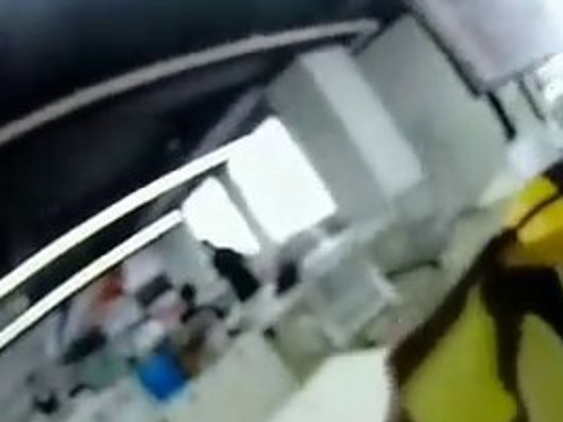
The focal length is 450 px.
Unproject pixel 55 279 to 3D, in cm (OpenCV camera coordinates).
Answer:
(-342.3, 82.8, 609.9)

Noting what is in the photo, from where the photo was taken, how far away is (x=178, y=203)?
724.3cm

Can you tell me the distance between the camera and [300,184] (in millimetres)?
6021

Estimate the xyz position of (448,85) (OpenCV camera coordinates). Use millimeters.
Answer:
(1797, -1494, 4725)

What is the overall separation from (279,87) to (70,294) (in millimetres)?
4284

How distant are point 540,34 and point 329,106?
12.314 feet

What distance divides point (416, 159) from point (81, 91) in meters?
3.950

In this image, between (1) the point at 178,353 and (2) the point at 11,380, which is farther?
(2) the point at 11,380

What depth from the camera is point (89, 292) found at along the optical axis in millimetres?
6400

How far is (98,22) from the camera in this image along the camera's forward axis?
2.674 metres

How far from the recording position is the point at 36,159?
333.2cm

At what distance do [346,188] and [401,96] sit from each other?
4.522 ft

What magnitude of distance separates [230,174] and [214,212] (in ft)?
2.327

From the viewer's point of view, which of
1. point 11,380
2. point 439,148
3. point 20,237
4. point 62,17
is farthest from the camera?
point 11,380

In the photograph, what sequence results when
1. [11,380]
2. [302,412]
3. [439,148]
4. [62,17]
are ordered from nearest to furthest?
1. [302,412]
2. [62,17]
3. [439,148]
4. [11,380]

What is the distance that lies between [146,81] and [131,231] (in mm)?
4138

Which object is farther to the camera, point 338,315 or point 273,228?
point 273,228

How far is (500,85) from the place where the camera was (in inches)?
29.50

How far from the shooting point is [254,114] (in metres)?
5.692

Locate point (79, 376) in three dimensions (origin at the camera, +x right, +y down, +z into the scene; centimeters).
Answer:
(-288.3, 207.5, 544.9)

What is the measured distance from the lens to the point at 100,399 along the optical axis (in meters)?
2.267

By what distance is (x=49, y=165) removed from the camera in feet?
11.678

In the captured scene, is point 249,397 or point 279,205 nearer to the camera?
point 249,397
